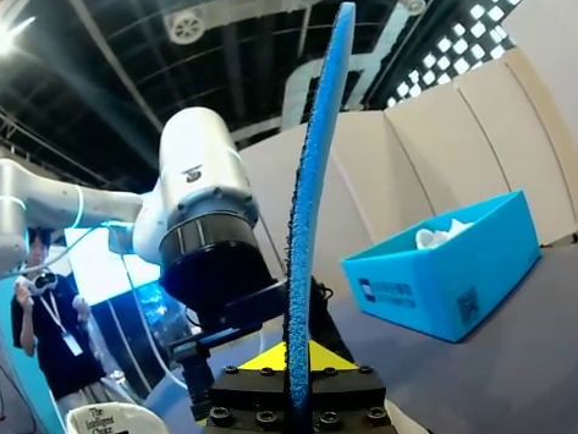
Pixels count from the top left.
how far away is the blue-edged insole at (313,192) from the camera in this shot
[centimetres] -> Somewhere near 7.9 cm.
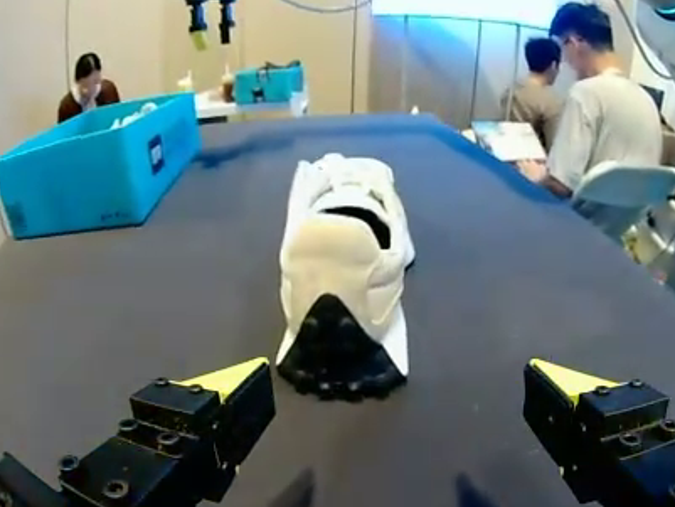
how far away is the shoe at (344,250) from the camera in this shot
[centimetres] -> Somewhere near 18.9 cm.
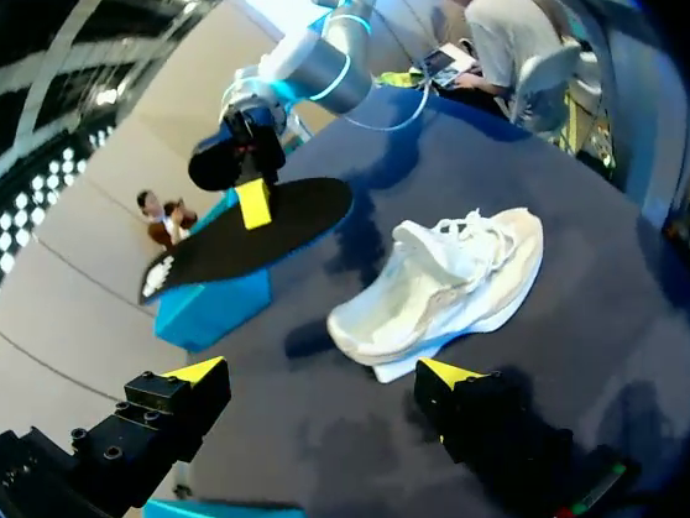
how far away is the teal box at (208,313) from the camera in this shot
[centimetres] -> Somewhere near 49.9 cm.
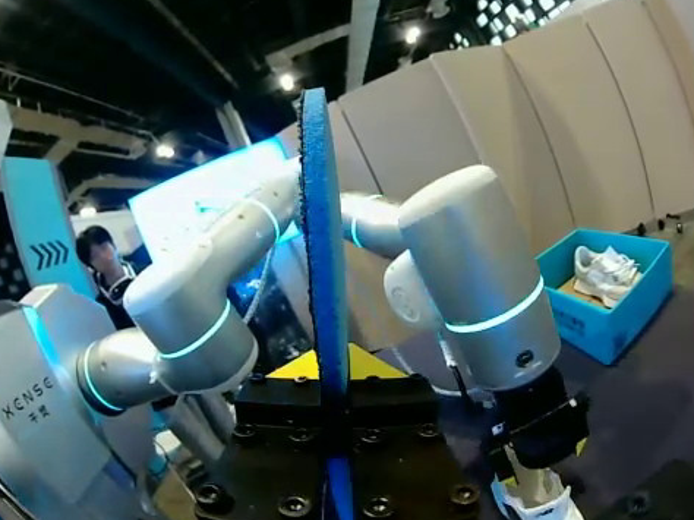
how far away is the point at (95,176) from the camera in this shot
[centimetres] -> Somewhere near 399.2 cm.
